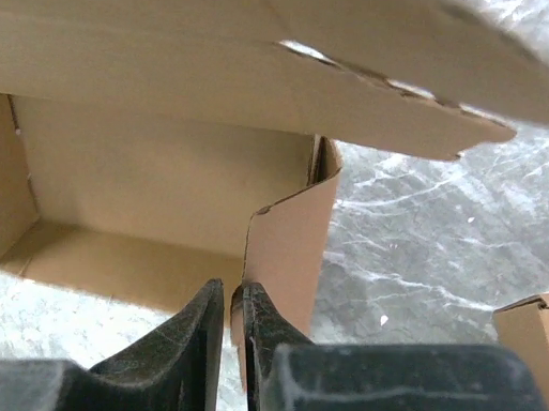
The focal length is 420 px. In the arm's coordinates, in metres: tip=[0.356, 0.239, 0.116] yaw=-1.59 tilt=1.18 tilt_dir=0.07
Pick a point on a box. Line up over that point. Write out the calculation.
Box: at (539, 326)
Spot straight below the gripper: (285, 316)
Gap right in the image ≈ 0.111 m
Gap up in the image ≈ -0.013 m
Image right, in the arm's axes = (cos(yaw), sin(yaw)) = (cos(-1.59), sin(-1.59)) = (-0.019, -1.000)
Image up, in the arm's axes = (-sin(yaw), cos(yaw)) = (1.000, -0.019)
Move = gap right × image right + gap up × image up = 0.111 × (-0.019, -1.000) + (-0.013) × (1.000, -0.019) = (-0.015, -0.111) m
Goal = tip + move = (0.356, 0.239) + (-0.015, -0.111) = (0.341, 0.128) m
Length of the move = √((-0.015)² + (-0.111)²) = 0.112 m
Lined up to begin with (within 0.02 m)? 0.112 ≥ 0.02, so no
